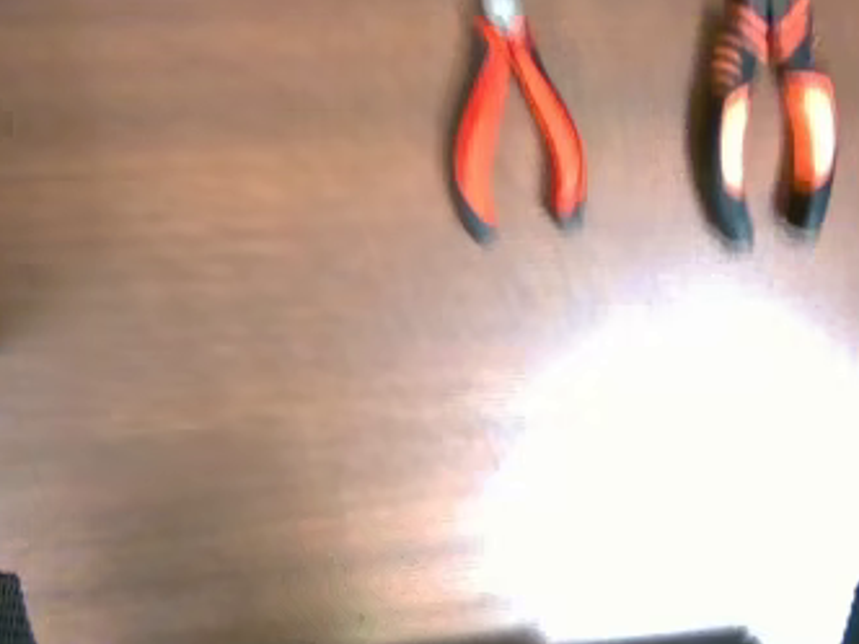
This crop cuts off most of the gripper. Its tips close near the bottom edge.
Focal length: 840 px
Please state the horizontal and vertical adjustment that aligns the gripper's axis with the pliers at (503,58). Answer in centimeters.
It's 2.4 centimeters to the right and 2.7 centimeters up in the gripper's frame.

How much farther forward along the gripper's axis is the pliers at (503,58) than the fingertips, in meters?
0.260 meters forward.

